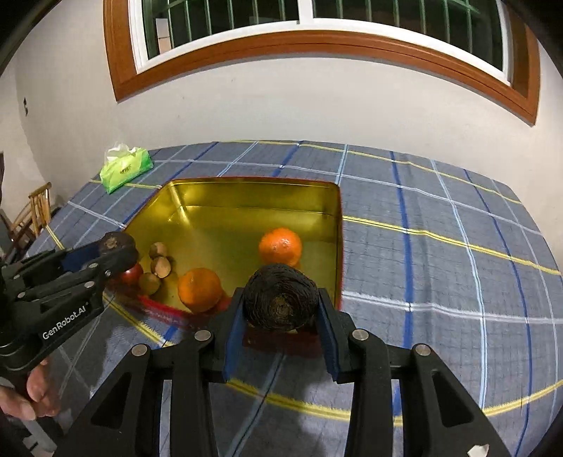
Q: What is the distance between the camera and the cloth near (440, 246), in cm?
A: 22.1 cm.
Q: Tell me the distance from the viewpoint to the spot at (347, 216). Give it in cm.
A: 26.9 cm.
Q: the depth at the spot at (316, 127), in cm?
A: 53.9 cm.
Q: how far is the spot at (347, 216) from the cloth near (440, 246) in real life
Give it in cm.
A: 13.2 cm.
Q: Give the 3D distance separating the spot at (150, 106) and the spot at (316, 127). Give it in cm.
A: 61.1 cm.
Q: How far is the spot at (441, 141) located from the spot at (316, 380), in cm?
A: 64.9 cm.
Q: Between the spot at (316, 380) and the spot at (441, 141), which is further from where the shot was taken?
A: The spot at (441, 141).
